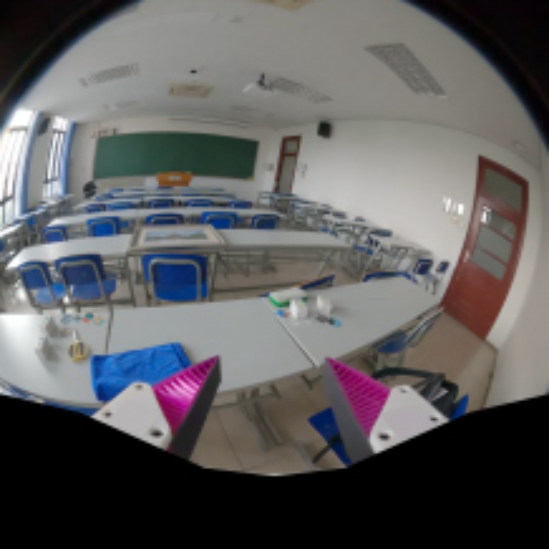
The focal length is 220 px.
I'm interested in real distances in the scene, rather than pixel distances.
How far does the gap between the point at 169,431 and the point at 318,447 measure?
53.09 inches

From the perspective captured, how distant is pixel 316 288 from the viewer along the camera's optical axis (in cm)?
109.0

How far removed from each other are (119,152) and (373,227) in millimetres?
7132

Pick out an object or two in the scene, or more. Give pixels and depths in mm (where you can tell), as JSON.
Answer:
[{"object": "red-brown door", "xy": [489, 248]}, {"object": "long grey table", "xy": [195, 331], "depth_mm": 659}, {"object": "green chalkboard", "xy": [175, 154], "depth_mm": 5625}]

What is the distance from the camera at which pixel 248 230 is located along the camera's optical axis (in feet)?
5.99

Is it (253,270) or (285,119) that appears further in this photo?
(285,119)

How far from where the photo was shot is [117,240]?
121.1 cm

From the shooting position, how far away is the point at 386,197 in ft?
12.91

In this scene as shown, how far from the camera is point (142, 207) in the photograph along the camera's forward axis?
2.59 m

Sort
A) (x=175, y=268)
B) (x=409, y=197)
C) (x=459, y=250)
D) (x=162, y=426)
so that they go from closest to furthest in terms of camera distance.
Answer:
(x=162, y=426) < (x=175, y=268) < (x=459, y=250) < (x=409, y=197)

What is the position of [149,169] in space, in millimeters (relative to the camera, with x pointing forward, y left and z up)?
(5394, 3818, 3212)

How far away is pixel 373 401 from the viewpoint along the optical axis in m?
0.09

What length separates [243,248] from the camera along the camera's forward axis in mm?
1456

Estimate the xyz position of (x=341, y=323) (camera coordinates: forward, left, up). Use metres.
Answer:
(0.842, -0.267, -0.196)

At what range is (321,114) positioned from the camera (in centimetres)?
435.7

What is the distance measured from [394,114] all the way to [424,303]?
4.03 m

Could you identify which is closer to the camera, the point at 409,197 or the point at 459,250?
the point at 459,250

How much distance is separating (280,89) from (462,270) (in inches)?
183.53
